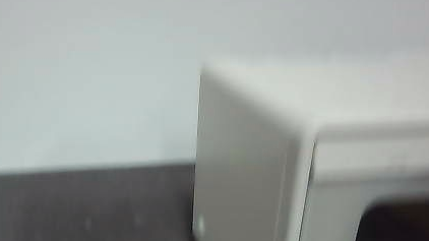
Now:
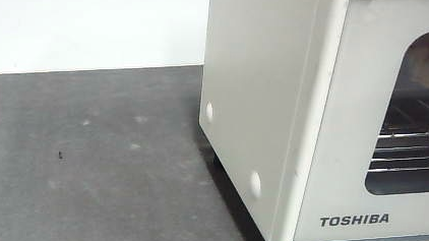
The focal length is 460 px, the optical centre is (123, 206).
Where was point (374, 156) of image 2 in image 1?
out of view
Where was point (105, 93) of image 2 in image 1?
[105, 191]
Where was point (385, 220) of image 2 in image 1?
out of view
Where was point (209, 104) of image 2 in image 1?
[201, 217]
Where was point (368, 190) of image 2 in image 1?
out of view
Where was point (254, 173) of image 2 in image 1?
out of view
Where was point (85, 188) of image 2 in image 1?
out of view
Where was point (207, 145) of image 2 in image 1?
out of view
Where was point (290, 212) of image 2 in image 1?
out of view
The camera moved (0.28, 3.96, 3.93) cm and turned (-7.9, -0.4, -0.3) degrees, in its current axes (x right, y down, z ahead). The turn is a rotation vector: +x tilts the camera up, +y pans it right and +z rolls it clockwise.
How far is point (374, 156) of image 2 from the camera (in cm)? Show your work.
Same point in image 1: out of view, so can't triangulate
Estimated depth: about 25.0 cm
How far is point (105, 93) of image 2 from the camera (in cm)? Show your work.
Same point in image 1: (105, 191)
Lens distortion: small
Corrected for the turn = (105, 191) rotated by (7.9, 0.4, 0.3) degrees = (108, 127)
Parallax in y = 127 - 93 = 34 px
Pixels from centre = 127 - 206 = -79 px
Depth = (focal length * move down - pixels from centre * move ahead) / parallax = (460 * 3.96 - (-79) * 3.93) / 34 = (1821.6 - (-310.47)) / 34 = 2132.07 / 34 = 62.7 cm
